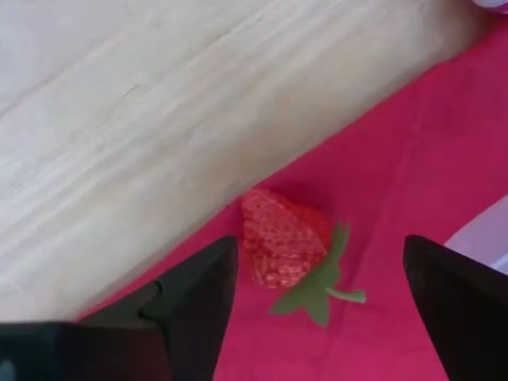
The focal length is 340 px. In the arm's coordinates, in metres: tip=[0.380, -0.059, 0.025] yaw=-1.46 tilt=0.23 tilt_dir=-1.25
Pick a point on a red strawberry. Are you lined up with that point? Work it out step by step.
Red strawberry: at (285, 238)
Where the gripper would land: (320, 247)
Gap right in the image ≈ -0.012 m
Gap up in the image ≈ 0.003 m
Image right, in the arm's axes = (cos(yaw), sin(yaw)) = (cos(-1.46), sin(-1.46)) = (0.111, -0.994)
Image up, in the arm's axes = (-sin(yaw), cos(yaw)) = (0.994, 0.111)
Move = gap right × image right + gap up × image up = -0.012 × (0.111, -0.994) + 0.003 × (0.994, 0.111) = (0.002, 0.012) m
Target = tip + move = (0.380, -0.059) + (0.002, 0.012) = (0.382, -0.047) m
Distance to move = √(0.002² + 0.012²) = 0.012 m
Lined up (within 0.02 m)? 0.012 < 0.02, so yes
